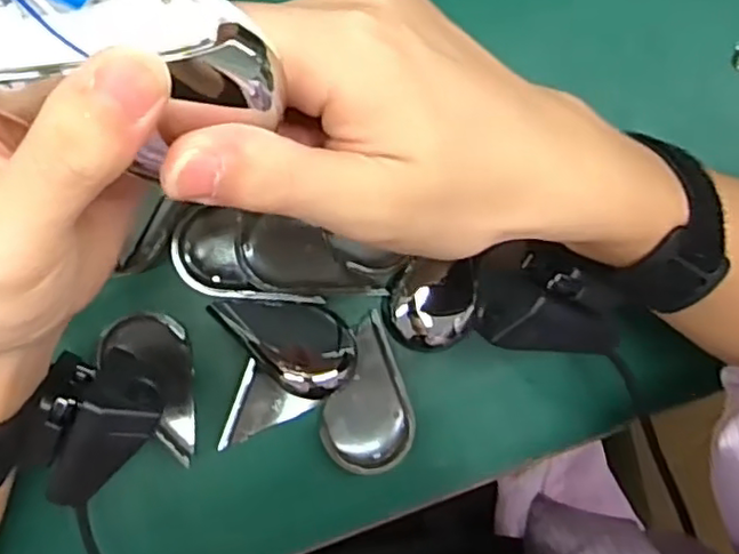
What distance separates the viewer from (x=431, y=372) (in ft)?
1.340

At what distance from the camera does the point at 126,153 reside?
0.516 feet

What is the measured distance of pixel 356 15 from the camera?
0.192 m

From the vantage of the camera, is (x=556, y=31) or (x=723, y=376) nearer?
(x=723, y=376)

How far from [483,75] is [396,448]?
0.232m

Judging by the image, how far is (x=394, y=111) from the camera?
19.4cm

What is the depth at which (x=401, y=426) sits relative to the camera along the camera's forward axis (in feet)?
1.299

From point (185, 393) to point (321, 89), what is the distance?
0.236 meters

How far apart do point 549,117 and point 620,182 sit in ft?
0.122

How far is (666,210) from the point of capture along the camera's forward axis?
264 mm

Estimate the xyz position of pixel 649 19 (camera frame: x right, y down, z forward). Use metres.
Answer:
(0.166, -0.155, 0.457)

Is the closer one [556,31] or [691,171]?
[691,171]

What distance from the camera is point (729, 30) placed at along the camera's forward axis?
1.484 feet

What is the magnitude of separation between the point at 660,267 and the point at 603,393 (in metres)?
0.162

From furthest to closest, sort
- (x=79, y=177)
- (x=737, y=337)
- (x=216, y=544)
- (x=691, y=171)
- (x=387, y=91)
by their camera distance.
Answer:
(x=216, y=544) > (x=737, y=337) > (x=691, y=171) > (x=387, y=91) > (x=79, y=177)

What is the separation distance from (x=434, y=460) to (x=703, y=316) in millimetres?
159

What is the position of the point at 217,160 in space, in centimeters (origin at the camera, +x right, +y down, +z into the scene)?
(-3.7, -2.9, 17.3)

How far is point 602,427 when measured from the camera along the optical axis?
0.427 meters

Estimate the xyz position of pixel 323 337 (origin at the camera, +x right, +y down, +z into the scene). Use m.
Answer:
(-0.027, 0.035, 0.411)

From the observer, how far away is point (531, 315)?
0.960 ft

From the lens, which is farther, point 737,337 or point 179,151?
point 737,337

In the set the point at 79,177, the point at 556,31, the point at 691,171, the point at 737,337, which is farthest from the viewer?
the point at 556,31

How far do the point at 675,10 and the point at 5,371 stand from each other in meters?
0.425
